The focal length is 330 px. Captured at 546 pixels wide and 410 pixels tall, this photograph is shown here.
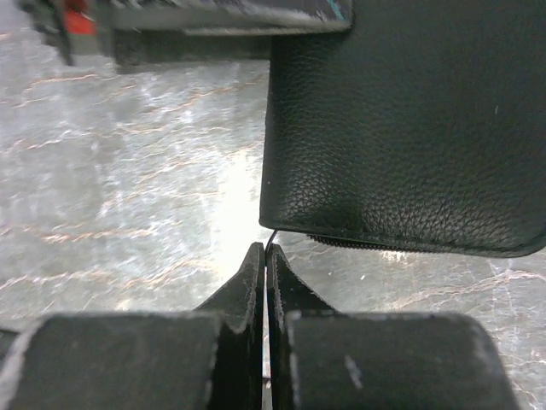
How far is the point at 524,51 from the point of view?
12.2cm

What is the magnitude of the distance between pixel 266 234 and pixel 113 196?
0.303 feet

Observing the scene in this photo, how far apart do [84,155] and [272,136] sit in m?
0.118

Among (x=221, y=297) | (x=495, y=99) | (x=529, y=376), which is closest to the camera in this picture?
(x=221, y=297)

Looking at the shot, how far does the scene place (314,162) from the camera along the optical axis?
138mm

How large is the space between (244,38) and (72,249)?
158 mm

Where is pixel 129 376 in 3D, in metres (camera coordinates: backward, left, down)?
(-0.031, 0.013, 0.016)

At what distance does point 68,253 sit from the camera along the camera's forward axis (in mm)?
201

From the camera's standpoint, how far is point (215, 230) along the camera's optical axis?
183mm

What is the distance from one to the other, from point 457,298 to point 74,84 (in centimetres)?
23.8

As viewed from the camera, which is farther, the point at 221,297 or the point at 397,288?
the point at 397,288

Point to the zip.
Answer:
(374, 246)

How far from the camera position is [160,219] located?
0.618 feet

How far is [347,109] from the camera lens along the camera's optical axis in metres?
0.135

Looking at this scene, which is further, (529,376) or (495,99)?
(529,376)

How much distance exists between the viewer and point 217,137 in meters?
0.179

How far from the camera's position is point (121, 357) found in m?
0.032

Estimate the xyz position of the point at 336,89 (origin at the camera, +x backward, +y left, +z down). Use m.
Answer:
(-0.139, -0.027, -0.049)
